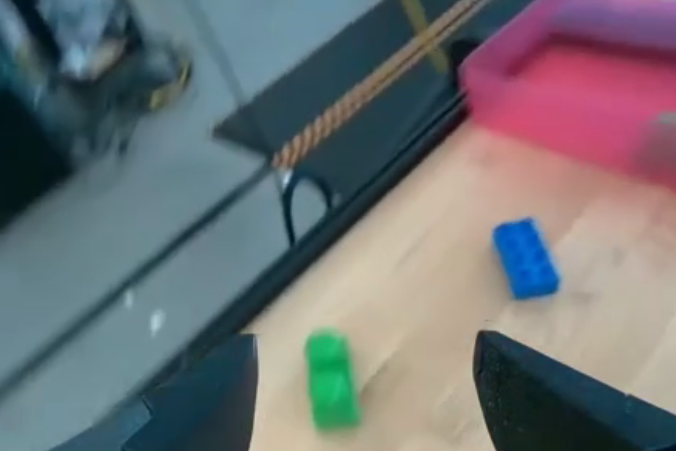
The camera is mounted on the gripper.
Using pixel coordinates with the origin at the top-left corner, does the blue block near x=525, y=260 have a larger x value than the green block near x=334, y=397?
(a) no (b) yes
(b) yes
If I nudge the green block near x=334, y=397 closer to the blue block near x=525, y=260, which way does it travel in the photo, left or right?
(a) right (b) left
(a) right
